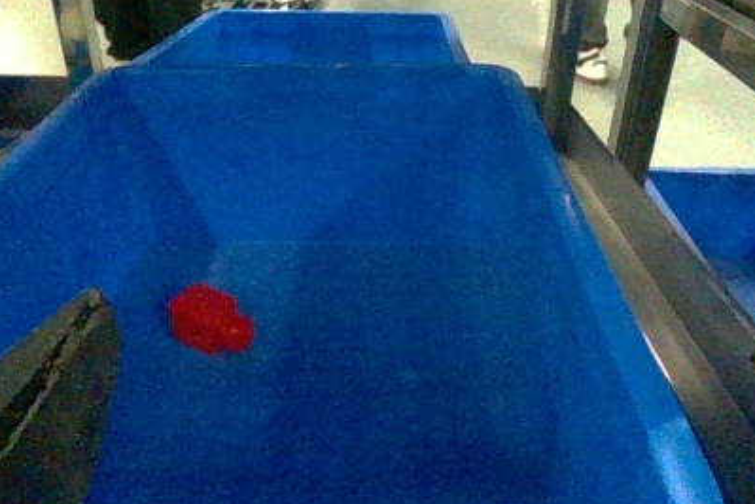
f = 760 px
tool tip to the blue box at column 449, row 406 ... 42.2 cm
